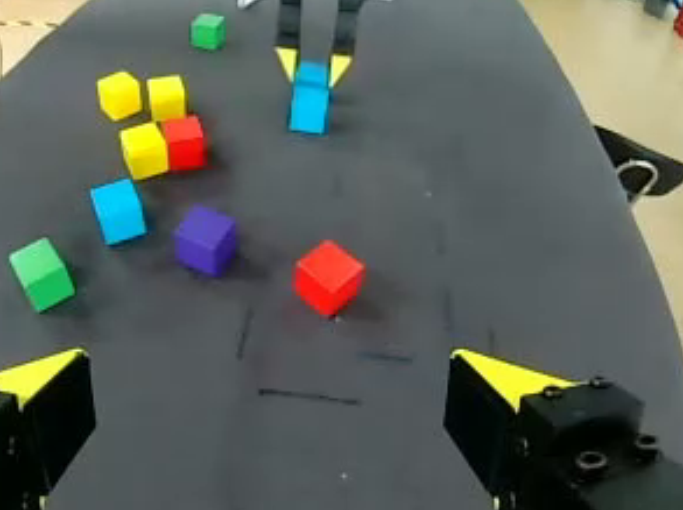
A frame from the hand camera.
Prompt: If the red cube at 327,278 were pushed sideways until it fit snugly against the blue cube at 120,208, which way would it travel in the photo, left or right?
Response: left

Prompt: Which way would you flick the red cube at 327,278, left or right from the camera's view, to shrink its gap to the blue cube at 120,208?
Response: left

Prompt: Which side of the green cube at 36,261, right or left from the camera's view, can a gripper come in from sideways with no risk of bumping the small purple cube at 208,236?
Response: left

